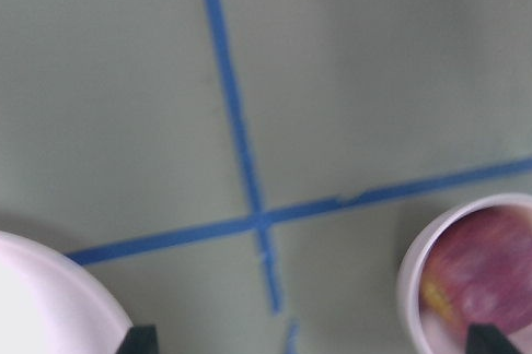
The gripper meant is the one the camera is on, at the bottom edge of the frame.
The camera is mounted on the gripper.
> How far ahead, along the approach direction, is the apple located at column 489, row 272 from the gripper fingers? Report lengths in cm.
Approx. 12.3 centimetres
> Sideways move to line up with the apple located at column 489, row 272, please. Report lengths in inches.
4.1 inches to the right
